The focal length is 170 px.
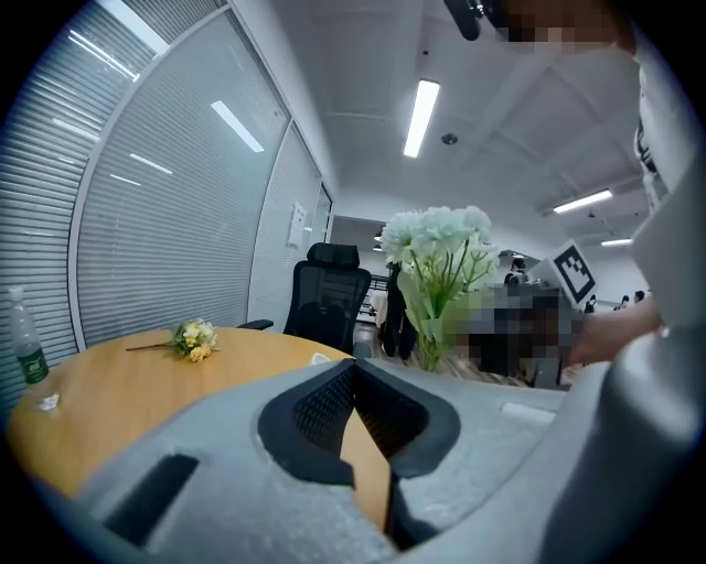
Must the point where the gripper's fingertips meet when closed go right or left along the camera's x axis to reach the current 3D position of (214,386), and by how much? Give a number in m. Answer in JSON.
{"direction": "left", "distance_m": 0.371}

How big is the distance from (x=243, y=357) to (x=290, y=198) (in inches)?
63.05

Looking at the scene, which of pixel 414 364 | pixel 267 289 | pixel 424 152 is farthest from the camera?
pixel 424 152

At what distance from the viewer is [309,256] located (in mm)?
1102

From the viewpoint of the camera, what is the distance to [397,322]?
213.0cm

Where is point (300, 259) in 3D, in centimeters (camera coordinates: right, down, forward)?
(-71.3, -27.7, 215.6)

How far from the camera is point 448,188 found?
3049mm

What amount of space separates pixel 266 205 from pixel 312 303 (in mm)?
918

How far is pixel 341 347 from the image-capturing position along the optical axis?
96.2cm

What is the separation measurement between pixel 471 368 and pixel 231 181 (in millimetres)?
3170

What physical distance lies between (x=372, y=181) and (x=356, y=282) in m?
3.049

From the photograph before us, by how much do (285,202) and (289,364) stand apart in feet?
4.988

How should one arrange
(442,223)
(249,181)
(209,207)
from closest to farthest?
(442,223)
(209,207)
(249,181)

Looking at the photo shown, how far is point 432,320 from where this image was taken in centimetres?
14.3

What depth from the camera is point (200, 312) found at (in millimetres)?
768

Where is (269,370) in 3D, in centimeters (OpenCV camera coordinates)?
(-26.3, 28.4, 44.9)

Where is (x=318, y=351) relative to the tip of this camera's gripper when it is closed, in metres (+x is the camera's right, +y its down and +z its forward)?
(-0.151, 0.236, 0.518)

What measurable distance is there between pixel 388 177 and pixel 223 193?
128.80 inches

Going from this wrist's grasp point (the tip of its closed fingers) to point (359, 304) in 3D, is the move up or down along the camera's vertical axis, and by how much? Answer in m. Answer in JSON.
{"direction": "down", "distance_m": 0.097}

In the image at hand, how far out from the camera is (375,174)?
3.176 m

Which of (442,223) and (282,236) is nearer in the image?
(442,223)

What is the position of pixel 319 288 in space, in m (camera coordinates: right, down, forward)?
(-0.226, 0.053, 1.073)

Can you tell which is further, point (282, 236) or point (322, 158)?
point (322, 158)

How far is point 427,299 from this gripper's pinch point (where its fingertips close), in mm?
79

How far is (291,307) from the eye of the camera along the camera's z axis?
3.466ft

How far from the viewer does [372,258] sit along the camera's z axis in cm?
417.0

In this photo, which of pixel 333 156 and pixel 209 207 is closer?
pixel 209 207
